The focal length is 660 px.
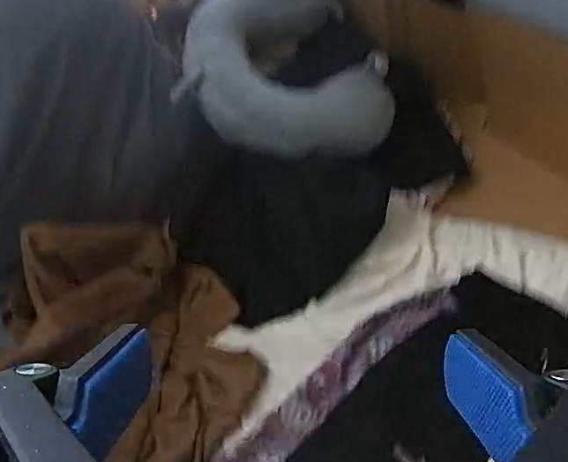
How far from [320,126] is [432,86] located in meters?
0.234

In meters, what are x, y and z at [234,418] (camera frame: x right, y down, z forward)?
(-0.060, 0.222, 0.754)

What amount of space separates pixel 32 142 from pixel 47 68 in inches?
3.70

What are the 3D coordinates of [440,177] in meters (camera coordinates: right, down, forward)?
(0.210, -0.070, 0.862)

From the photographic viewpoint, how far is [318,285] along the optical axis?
79.9cm

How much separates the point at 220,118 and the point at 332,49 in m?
0.213

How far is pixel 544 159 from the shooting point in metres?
0.842

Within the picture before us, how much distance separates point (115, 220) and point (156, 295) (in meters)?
0.114

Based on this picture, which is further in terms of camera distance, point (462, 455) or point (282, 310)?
point (282, 310)

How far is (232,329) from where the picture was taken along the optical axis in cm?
82.1

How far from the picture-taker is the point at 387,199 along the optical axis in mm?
791

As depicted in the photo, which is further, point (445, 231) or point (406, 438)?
point (445, 231)

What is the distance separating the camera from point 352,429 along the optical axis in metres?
0.705

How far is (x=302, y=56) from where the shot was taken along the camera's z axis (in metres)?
0.900

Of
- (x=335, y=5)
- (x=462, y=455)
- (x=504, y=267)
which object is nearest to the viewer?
(x=462, y=455)

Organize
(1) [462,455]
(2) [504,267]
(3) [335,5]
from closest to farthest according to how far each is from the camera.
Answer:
(1) [462,455] → (2) [504,267] → (3) [335,5]

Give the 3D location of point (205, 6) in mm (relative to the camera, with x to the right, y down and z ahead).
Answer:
(-110, -303, 852)

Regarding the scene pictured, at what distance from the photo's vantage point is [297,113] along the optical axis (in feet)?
2.595

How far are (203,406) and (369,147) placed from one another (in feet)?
1.256

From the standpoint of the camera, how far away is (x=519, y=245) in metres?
0.772

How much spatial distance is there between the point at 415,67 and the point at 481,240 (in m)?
0.284

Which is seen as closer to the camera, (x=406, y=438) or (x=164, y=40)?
(x=406, y=438)

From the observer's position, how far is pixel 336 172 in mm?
796
